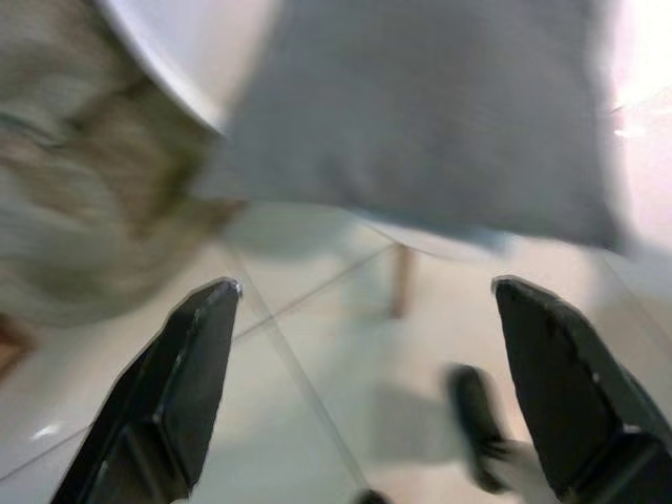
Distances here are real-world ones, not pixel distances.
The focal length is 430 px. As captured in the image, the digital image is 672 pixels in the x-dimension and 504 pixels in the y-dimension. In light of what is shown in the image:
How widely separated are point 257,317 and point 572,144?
0.60m

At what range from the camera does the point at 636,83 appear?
16.23 inches

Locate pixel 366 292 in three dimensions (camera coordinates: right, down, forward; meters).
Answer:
(0.049, 0.074, 0.765)

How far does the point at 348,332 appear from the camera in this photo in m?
0.74

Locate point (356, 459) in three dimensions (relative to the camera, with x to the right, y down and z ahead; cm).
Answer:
(2.6, 32.4, 66.2)

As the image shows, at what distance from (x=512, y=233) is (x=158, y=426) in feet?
0.85

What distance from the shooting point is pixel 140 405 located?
0.222 feet

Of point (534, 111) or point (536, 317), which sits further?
point (534, 111)

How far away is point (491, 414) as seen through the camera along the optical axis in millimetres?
676

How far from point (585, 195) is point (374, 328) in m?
0.50

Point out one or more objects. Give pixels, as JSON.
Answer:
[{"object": "pillow", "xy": [429, 117]}]

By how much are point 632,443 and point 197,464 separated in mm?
75

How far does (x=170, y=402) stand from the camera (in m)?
0.07

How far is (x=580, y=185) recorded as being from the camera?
282 mm

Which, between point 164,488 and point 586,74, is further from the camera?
point 586,74

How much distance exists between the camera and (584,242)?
0.891ft

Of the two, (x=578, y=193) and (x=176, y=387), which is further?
(x=578, y=193)

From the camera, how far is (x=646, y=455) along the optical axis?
0.215ft
